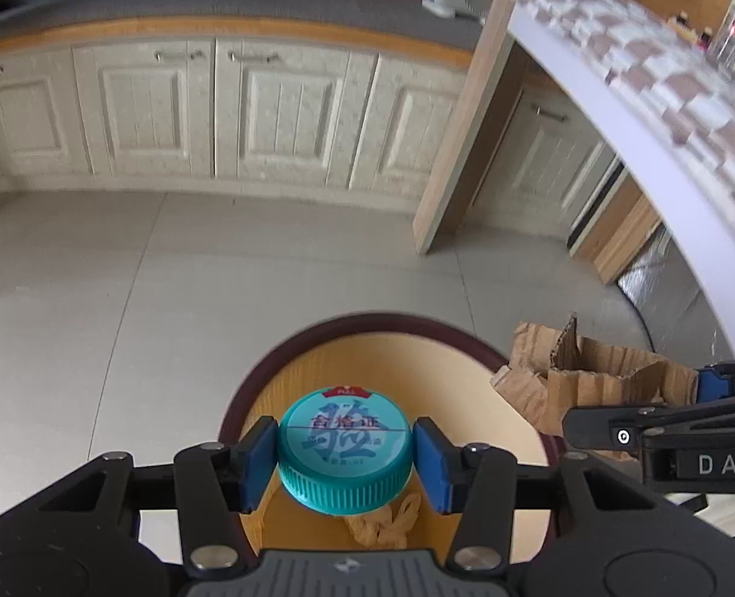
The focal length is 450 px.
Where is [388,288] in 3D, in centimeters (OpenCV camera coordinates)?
(4.9, -2.4, 104.8)

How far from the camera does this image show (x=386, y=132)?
1.020m

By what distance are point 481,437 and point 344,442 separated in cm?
28.1

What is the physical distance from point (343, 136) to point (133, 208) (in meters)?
0.576

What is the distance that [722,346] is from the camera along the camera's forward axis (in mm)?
824

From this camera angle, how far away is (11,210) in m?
0.955

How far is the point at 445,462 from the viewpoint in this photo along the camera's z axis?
10.9 cm

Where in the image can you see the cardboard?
(586,378)

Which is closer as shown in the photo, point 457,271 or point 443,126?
point 443,126

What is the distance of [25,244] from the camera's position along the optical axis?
89.9 centimetres

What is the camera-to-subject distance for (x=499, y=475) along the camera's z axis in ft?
0.289

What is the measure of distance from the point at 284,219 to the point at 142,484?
107.8 centimetres

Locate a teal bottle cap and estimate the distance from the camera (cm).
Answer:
(345, 450), 13.1 cm

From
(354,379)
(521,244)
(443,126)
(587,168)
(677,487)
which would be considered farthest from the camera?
(521,244)

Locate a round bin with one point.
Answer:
(287, 360)

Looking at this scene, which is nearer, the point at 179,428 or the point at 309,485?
the point at 309,485

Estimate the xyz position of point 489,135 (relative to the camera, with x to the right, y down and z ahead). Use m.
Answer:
(0.280, -0.373, 0.947)

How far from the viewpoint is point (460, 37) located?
2.817ft

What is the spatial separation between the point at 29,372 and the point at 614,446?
97.5 centimetres

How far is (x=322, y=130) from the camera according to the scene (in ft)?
3.298

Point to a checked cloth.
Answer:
(706,115)

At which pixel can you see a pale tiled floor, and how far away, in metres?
[78,306], 0.835 metres
